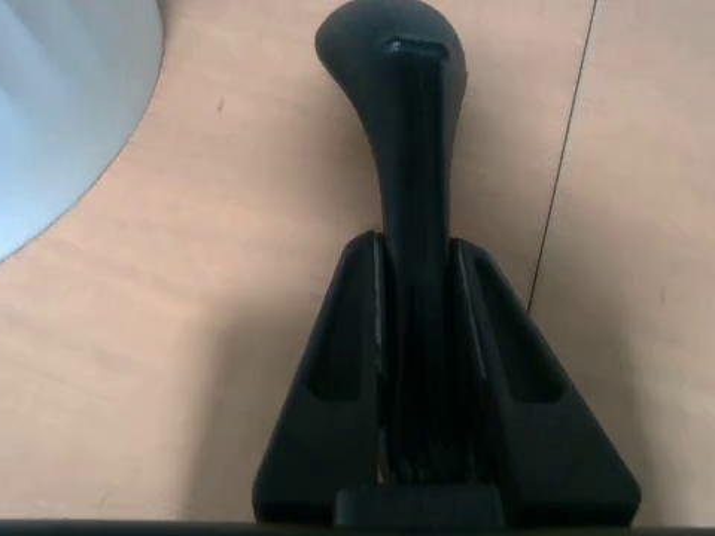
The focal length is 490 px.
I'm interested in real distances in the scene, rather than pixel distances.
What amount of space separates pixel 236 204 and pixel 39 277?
6.0cm

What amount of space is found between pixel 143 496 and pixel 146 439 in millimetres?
13

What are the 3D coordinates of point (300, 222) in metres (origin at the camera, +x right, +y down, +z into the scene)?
(-0.018, -0.014, 0.153)

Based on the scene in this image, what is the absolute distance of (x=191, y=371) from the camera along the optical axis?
0.440 feet

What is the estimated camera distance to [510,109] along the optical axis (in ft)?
0.590

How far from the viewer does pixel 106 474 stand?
0.123 metres

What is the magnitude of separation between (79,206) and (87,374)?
0.054m

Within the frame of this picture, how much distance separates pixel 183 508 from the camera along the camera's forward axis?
12.0 centimetres

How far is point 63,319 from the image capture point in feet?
0.461

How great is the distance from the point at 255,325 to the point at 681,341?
0.123 meters

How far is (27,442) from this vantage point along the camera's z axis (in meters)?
0.127

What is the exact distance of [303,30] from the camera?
0.584 ft

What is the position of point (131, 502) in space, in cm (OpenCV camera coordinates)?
(-5.5, 5.7, 12.0)

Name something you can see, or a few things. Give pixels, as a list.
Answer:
- handle [404,90]

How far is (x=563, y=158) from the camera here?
16.9 centimetres
